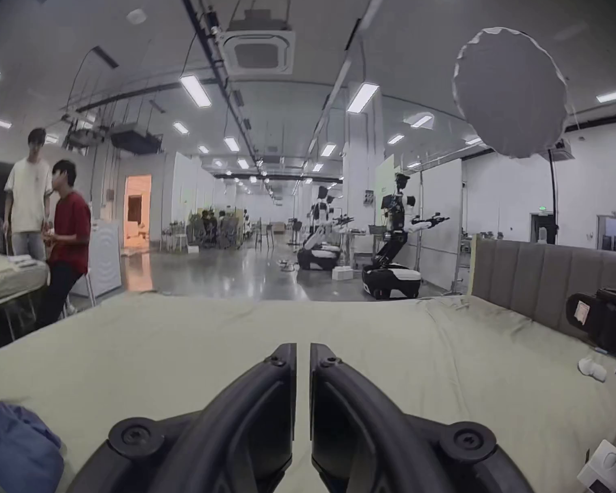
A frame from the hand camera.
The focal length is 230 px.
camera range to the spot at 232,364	20.3 inches
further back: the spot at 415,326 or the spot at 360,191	The spot at 360,191
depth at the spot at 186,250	223.7 inches
